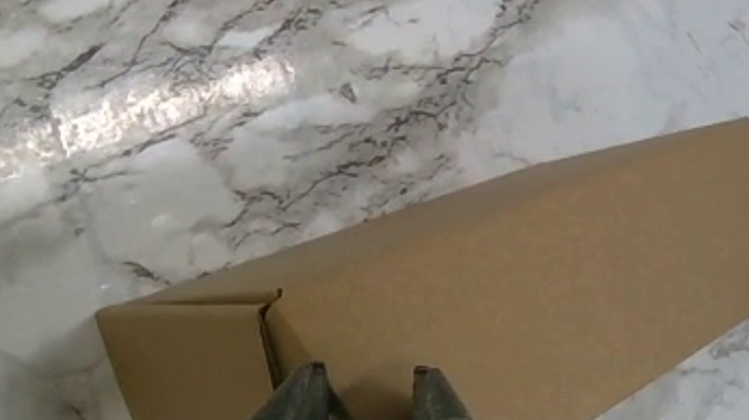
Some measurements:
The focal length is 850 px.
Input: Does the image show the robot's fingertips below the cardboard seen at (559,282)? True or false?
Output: True
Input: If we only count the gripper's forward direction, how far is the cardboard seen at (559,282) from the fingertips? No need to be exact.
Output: 4 centimeters
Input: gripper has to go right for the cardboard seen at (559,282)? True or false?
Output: True
